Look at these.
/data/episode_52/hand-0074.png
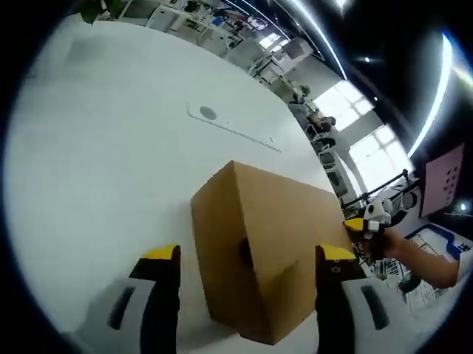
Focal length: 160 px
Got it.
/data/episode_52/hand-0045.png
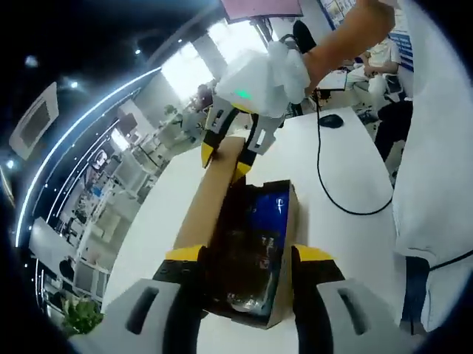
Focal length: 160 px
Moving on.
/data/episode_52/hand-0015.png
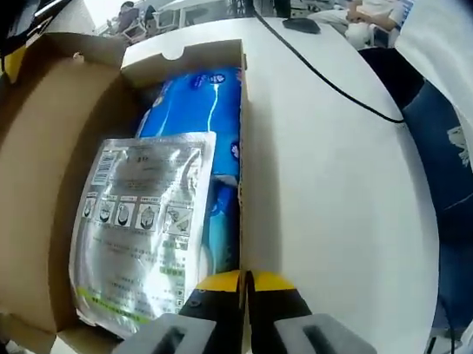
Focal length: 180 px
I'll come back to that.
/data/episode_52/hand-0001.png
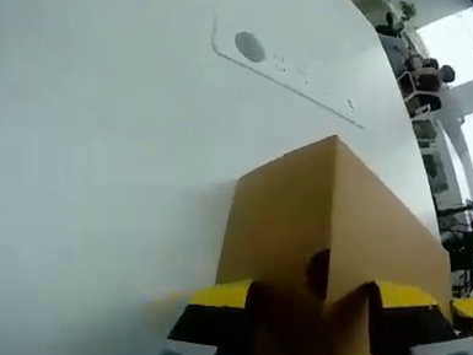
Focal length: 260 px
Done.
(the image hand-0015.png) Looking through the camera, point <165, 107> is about six inches away.
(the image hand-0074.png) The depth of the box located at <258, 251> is four inches.
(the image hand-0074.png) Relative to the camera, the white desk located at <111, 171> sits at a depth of five inches.
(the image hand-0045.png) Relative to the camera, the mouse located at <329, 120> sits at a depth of nineteen inches.
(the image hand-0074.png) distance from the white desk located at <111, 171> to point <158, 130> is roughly four inches
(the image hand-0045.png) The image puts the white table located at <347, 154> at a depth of fifteen inches.
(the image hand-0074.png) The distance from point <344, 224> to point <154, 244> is thirteen inches.
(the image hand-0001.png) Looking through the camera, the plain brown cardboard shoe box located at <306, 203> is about five inches away.
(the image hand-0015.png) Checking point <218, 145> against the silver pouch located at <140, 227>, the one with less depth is the silver pouch located at <140, 227>.
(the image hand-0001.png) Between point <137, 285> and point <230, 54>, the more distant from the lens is point <230, 54>.
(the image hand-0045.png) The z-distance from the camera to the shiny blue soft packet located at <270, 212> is thirteen inches.
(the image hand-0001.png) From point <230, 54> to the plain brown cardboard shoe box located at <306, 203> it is seven inches.
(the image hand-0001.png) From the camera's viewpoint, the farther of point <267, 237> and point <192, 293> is point <192, 293>.
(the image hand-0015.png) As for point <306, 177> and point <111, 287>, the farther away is point <306, 177>.
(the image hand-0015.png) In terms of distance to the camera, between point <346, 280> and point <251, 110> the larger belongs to point <251, 110>.
